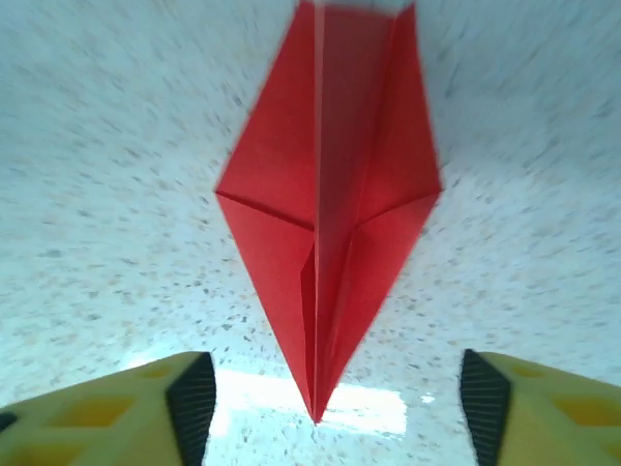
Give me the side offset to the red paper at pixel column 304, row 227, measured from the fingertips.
left by 0.6 in
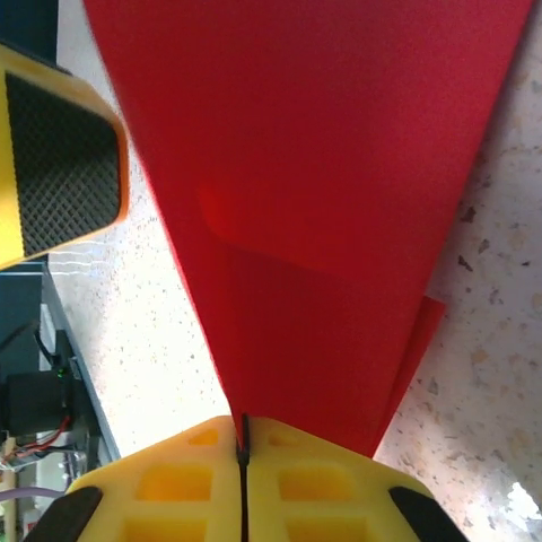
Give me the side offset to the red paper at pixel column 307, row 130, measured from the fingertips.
right by 0.5 in
